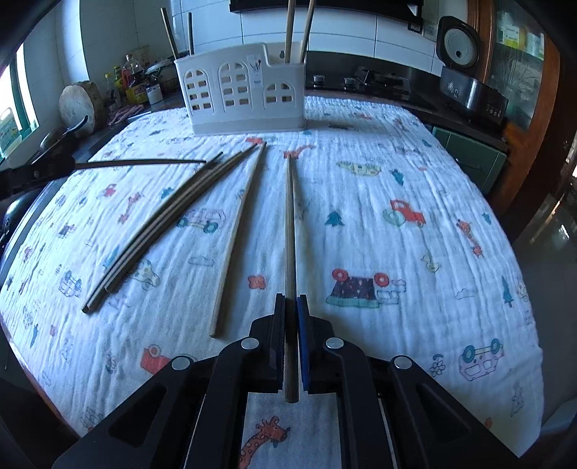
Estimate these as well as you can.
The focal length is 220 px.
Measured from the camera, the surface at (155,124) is 16.5 in away.
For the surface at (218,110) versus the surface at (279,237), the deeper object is the surface at (218,110).
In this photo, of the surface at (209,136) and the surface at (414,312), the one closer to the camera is the surface at (414,312).
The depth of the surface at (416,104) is 21.9 in.
